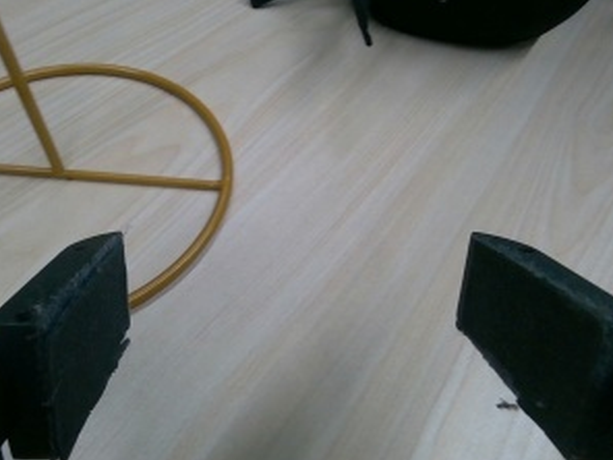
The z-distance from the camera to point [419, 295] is 18.5 cm.
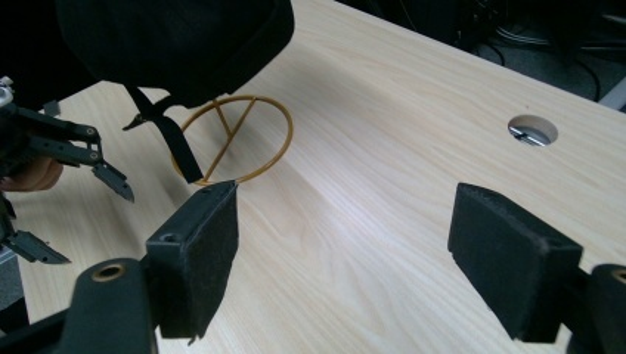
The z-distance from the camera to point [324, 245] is 30.5 cm.
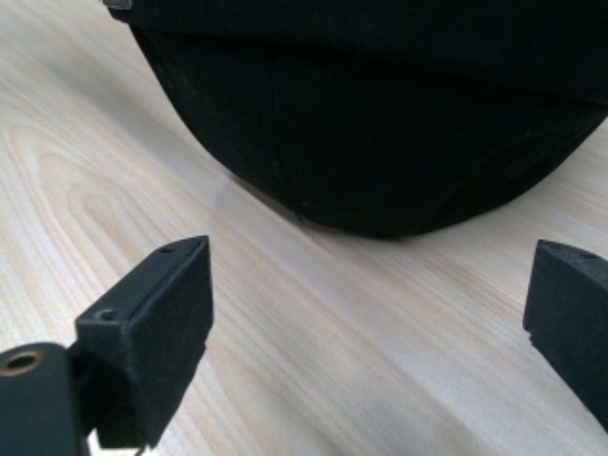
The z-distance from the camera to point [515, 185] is 15.8 cm.
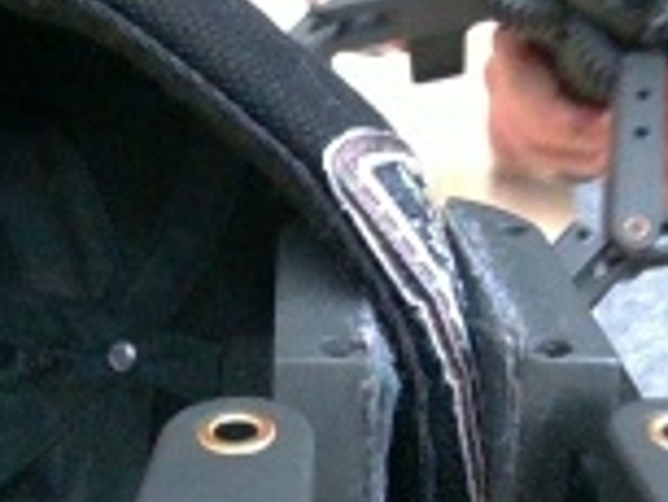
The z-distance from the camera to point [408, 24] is 24.0 cm.
